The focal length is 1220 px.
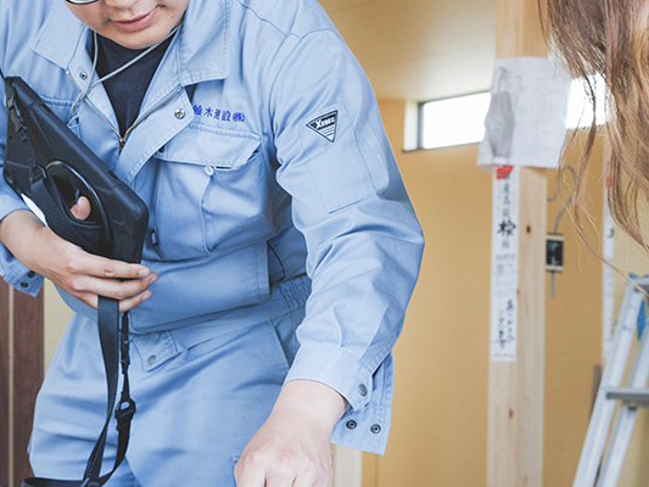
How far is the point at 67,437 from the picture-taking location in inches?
66.7

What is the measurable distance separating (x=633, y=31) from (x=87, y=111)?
0.87 meters

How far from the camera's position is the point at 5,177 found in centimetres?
172

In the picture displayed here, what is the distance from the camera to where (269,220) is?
64.4 inches

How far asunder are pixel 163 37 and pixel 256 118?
0.54 feet

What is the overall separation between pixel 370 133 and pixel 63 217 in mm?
413

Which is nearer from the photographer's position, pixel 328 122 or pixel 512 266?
pixel 328 122

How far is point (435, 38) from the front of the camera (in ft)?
22.4

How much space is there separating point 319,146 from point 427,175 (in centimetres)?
670

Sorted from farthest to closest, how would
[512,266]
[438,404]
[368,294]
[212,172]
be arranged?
[438,404], [512,266], [212,172], [368,294]

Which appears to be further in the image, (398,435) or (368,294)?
(398,435)

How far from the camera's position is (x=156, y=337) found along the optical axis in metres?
1.67

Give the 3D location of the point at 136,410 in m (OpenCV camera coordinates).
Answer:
(-0.25, 0.22, 1.64)

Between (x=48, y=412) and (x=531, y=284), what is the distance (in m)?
2.39

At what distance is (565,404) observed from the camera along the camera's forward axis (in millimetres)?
7235

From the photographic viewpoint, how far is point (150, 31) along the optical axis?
1545mm

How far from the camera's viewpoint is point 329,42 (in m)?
1.57

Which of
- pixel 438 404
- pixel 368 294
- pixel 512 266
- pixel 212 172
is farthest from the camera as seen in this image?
pixel 438 404

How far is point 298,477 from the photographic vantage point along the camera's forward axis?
1.14 metres

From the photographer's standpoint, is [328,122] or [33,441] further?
[33,441]

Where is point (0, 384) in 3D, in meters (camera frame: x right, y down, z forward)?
(-0.75, 0.33, 2.81)

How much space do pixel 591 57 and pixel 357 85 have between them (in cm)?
46

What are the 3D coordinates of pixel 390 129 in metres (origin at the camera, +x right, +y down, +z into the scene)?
(0.45, -0.78, 8.33)
